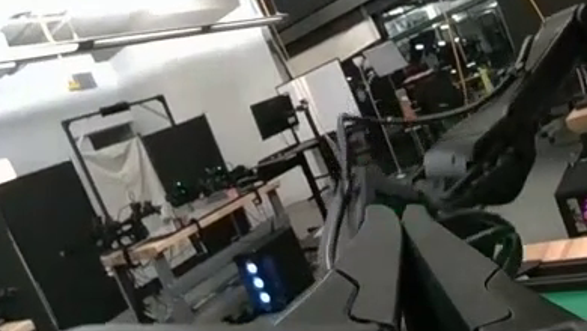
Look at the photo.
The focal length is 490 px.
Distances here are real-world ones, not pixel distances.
How far from the spot at (268, 249) is the spot at (532, 203)?
6.4 feet

Along the viewing direction, how far away is the spot at (559, 292)?
2.4 feet

Depth comparison between the spot at (268, 249) and the spot at (530, 74): which is farther?
the spot at (268, 249)

Need the closer of the spot at (529, 238) and the spot at (575, 261) to the camera.
the spot at (575, 261)

